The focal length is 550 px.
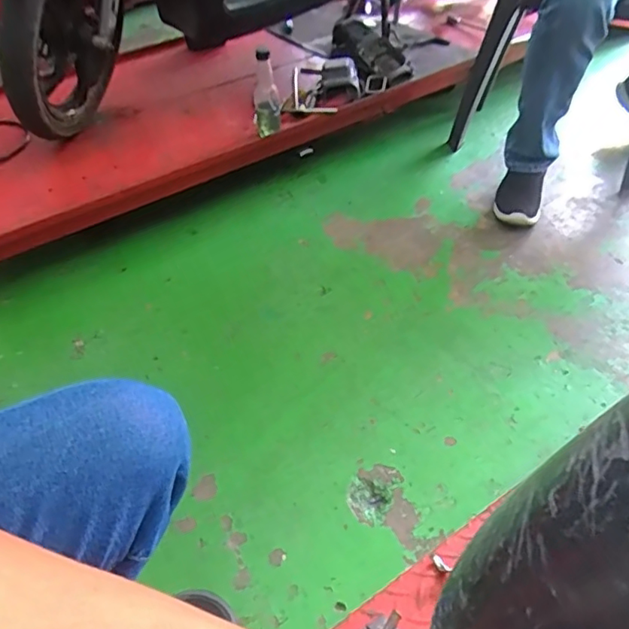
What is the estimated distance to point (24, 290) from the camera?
1.183m

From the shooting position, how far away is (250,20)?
129.0 cm

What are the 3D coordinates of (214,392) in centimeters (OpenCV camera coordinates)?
(-17.7, 13.7, 97.5)

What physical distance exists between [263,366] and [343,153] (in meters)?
0.665

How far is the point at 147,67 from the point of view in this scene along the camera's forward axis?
1.563 meters

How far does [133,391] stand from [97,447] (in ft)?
0.190

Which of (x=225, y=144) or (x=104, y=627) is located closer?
(x=104, y=627)

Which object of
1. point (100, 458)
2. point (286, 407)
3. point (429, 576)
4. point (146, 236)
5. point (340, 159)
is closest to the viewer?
point (100, 458)

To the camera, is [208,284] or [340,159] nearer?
[208,284]

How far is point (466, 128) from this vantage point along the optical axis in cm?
143.5

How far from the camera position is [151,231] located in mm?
1232

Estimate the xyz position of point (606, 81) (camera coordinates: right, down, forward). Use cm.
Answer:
(85.4, -68.0, 161.4)

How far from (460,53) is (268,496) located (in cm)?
127.4

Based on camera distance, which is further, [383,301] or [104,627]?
[383,301]

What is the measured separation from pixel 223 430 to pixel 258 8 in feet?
3.145

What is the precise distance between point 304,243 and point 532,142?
520mm

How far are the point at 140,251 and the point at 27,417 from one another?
33.76 inches

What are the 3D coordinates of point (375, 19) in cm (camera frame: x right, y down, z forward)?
(19.0, -91.1, 170.8)

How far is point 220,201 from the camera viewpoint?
130.6cm

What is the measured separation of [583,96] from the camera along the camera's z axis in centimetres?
165.2

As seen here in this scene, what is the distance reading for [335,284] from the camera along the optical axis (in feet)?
3.719

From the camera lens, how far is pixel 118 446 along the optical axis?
1.366ft

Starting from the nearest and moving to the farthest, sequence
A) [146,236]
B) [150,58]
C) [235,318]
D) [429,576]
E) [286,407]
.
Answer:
[429,576], [286,407], [235,318], [146,236], [150,58]
